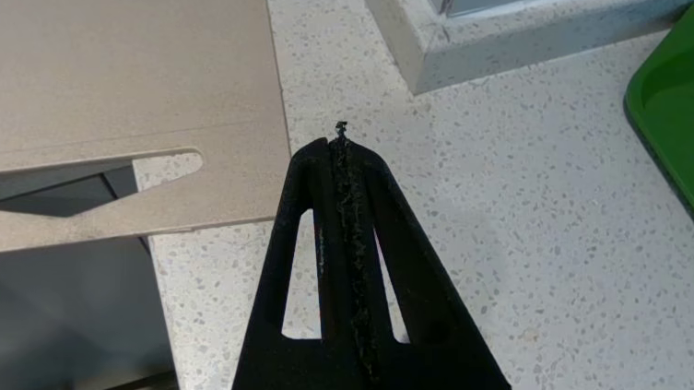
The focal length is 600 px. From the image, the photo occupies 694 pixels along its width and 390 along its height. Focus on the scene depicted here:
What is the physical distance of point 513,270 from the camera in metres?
0.322

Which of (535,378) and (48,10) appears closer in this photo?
(535,378)

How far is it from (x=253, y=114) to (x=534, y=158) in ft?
0.536

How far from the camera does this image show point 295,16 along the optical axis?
38.1cm

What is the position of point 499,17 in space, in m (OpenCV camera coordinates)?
(0.083, -0.098, 0.338)

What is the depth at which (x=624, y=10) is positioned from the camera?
36.2 centimetres

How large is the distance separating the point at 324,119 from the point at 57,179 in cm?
15.9

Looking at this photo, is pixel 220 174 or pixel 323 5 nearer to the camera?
pixel 220 174

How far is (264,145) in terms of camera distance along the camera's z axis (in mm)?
339

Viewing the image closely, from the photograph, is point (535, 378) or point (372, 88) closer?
point (535, 378)

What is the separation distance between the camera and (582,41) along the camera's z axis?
37.7 cm

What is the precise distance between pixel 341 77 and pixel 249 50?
0.197 ft

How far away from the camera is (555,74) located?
379mm

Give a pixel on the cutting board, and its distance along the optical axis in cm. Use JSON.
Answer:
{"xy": [75, 21], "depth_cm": 36.5}

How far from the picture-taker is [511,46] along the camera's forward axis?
353mm

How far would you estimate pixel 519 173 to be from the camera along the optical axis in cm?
34.8

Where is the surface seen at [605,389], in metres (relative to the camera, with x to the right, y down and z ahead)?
(0.121, 0.093, 0.300)

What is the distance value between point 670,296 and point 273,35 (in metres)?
0.266
